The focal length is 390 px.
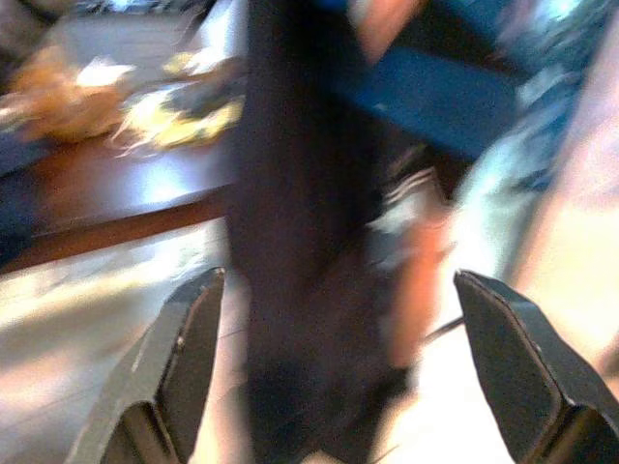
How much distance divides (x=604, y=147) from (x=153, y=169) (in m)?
1.06

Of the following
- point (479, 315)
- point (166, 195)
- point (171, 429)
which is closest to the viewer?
point (171, 429)

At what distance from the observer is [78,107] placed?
82.8 centimetres

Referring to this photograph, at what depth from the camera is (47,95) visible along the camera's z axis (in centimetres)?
78.2

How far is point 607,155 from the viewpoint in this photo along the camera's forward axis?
3.133 feet

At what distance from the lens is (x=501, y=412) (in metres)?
0.09

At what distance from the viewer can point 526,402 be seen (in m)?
0.08

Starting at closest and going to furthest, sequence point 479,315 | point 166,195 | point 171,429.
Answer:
1. point 171,429
2. point 479,315
3. point 166,195

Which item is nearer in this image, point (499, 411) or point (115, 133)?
point (499, 411)

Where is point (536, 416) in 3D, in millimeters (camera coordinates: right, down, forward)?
(43, 36, 73)

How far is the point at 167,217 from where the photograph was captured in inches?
27.40

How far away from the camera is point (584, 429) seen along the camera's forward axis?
6.5 cm

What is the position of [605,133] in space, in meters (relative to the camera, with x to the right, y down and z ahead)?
(0.732, -0.230, 0.952)

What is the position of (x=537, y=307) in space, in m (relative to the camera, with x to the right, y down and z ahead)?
(0.052, 0.018, 0.087)

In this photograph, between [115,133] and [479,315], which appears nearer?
[479,315]

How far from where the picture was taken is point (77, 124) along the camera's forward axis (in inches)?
33.09

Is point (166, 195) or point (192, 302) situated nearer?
point (192, 302)

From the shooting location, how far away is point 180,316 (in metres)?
0.08

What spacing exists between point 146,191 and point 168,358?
27.08 inches

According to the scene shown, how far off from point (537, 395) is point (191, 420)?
0.225 feet

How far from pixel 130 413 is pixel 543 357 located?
7.6 cm

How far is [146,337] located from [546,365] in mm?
79

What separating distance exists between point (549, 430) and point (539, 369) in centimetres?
1.0
